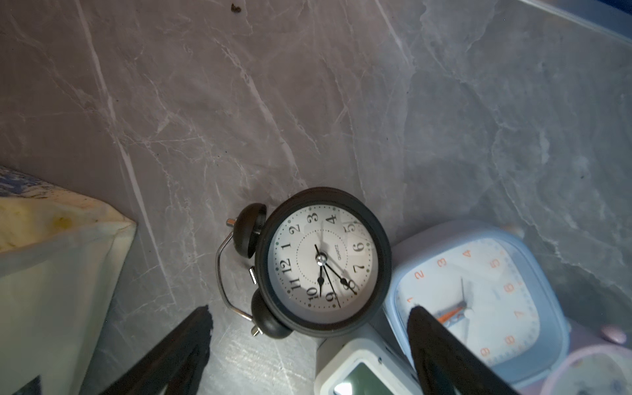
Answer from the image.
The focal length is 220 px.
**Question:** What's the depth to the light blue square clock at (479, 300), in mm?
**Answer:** roughly 141mm

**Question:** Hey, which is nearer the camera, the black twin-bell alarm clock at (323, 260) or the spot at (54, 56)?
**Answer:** the black twin-bell alarm clock at (323, 260)

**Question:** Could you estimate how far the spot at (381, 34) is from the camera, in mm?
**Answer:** roughly 180mm

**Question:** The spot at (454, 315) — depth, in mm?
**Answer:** roughly 142mm

